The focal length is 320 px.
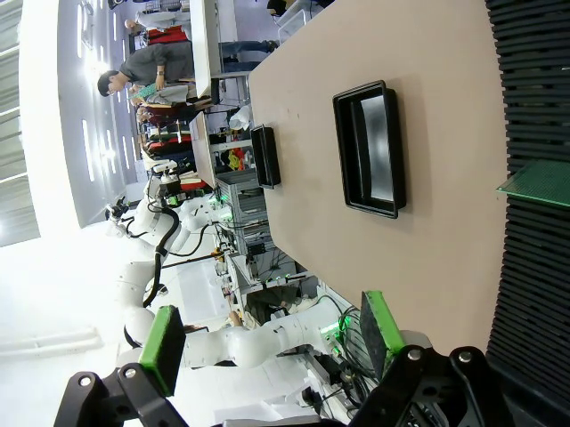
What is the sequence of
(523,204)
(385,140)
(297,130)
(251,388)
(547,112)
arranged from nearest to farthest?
(547,112) < (523,204) < (385,140) < (297,130) < (251,388)

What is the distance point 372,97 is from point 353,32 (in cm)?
11.9

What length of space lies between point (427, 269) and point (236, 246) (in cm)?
248.1

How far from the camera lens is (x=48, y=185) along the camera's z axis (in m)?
3.21

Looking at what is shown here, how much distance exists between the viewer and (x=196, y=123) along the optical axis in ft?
8.90

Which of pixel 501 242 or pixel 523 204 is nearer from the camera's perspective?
pixel 523 204

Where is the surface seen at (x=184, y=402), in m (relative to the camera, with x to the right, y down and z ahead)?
(-1.050, 1.915, 2.896)

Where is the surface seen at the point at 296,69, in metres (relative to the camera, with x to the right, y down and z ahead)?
(0.024, -0.337, 0.673)

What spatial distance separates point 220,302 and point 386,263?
2.31 meters

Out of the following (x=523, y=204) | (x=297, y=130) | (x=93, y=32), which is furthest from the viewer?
(x=93, y=32)

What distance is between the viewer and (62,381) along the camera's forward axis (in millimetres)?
3005

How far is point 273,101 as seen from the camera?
842 millimetres

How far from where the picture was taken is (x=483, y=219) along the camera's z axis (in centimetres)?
31.6

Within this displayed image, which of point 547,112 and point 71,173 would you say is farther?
point 71,173

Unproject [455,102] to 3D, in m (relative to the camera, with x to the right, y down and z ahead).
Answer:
(0.192, -0.132, 0.314)

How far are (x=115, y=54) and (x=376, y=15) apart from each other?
271.01 inches

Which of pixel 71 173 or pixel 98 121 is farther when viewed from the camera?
pixel 98 121

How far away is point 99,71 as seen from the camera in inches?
178.90

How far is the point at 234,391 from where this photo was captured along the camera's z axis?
3.08 meters

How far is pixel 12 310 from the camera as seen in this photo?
10.285ft

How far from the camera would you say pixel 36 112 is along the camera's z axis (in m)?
2.92

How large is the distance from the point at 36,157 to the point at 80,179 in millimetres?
778

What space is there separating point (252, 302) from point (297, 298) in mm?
468
